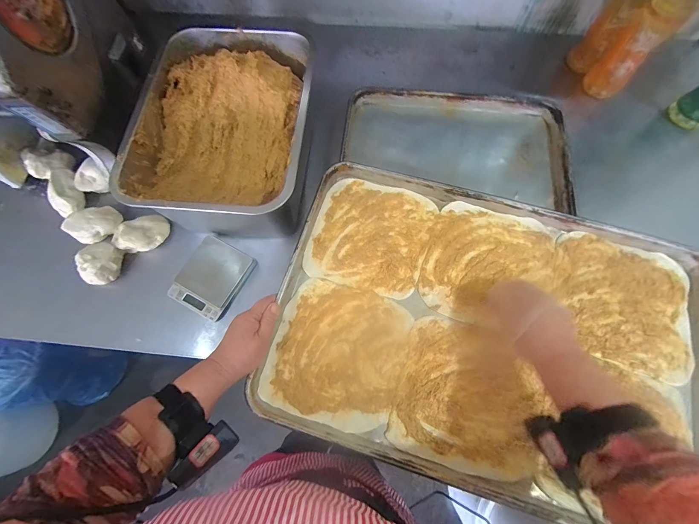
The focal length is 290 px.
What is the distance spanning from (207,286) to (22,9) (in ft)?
1.288

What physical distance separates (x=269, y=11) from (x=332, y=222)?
651 mm

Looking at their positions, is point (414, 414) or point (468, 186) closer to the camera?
point (414, 414)

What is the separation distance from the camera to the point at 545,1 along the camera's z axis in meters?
0.667

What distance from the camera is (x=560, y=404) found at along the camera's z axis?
0.303 meters

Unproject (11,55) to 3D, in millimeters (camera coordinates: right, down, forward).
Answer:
(-370, -226, 322)

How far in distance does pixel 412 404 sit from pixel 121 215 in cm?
61.3

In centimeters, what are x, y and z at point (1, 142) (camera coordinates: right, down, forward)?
(-66.4, -22.8, 56.0)

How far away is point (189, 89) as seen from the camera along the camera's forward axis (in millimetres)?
507

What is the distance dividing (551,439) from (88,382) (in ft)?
4.582

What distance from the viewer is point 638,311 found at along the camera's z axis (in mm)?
428

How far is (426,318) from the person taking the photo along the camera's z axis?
43.4cm

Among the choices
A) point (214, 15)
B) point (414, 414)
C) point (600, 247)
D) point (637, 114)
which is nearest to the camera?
point (414, 414)

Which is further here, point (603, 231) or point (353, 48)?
point (353, 48)

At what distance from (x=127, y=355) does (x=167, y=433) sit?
3.497 feet

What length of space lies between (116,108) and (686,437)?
971 millimetres

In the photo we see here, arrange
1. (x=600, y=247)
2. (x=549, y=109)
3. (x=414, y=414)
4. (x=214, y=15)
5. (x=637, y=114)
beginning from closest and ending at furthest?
(x=414, y=414) → (x=600, y=247) → (x=549, y=109) → (x=637, y=114) → (x=214, y=15)

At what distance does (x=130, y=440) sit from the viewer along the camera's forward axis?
0.290 metres

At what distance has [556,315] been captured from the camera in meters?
0.319

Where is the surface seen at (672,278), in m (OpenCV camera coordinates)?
(0.488, 0.025, 0.444)

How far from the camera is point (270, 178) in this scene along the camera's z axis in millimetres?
499

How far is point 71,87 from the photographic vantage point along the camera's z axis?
1.302ft

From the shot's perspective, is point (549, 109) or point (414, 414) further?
point (549, 109)
